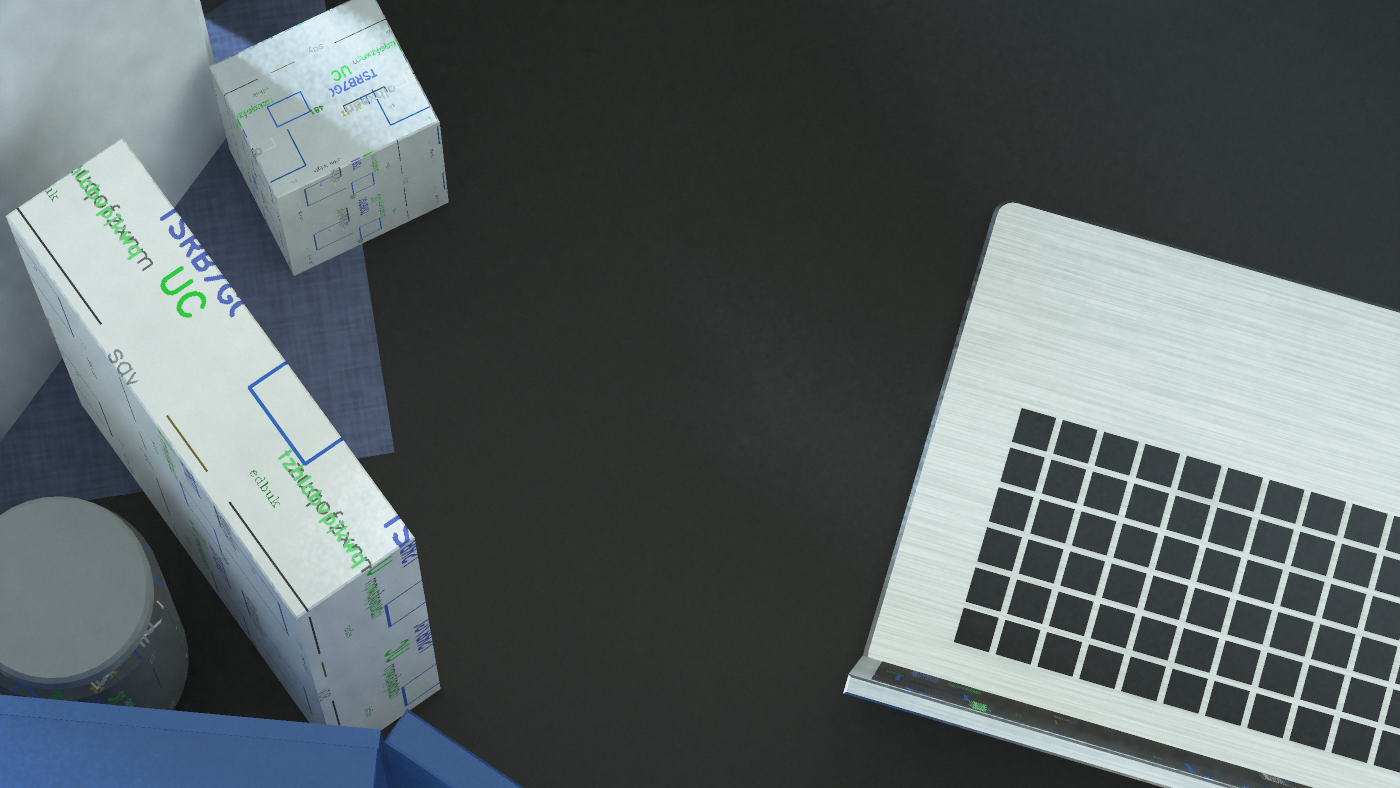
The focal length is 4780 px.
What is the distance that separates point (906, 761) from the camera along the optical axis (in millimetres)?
2092

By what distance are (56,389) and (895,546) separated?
0.380 meters

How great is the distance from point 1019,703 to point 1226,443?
0.160 metres

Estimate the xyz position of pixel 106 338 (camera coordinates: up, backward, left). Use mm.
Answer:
(22, -1853, 230)

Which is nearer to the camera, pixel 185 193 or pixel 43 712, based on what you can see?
pixel 43 712

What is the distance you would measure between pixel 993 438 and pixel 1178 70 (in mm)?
199

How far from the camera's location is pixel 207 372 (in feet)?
6.070

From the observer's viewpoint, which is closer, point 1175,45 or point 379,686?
point 379,686

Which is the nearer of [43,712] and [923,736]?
[43,712]

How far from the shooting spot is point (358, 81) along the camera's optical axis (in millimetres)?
2054

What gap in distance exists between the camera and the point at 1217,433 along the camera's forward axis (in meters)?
2.122

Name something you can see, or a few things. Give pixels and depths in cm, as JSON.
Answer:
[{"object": "jar", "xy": [85, 609], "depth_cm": 195.9}]

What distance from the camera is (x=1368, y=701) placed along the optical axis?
2089 millimetres

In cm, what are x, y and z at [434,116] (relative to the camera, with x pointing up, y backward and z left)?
(11.9, -205.0, 11.4)

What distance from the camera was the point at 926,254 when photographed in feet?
7.072

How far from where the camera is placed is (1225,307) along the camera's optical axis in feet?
7.015

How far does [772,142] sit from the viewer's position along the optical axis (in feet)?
7.115

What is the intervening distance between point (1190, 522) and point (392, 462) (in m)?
0.354
